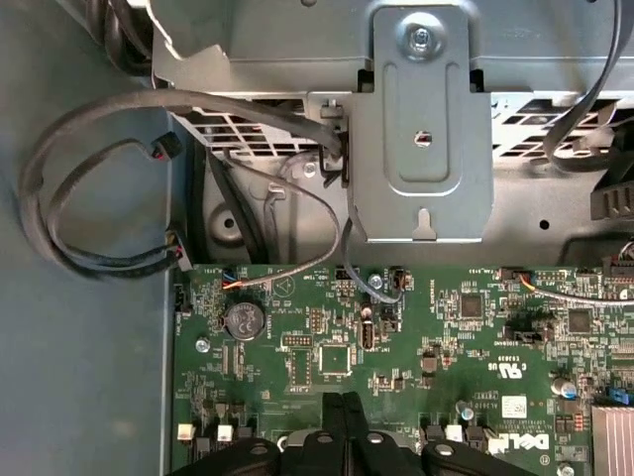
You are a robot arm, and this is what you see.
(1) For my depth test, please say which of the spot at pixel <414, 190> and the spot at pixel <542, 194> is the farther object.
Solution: The spot at pixel <542, 194>
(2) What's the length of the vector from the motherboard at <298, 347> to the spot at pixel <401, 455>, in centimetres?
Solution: 11.8 cm
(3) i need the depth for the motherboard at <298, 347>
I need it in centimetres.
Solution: 21.4 cm
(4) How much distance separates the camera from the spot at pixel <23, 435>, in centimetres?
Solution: 11.2 cm
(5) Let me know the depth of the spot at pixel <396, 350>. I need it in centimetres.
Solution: 21.2 cm
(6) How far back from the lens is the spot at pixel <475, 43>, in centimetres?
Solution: 13.8 cm
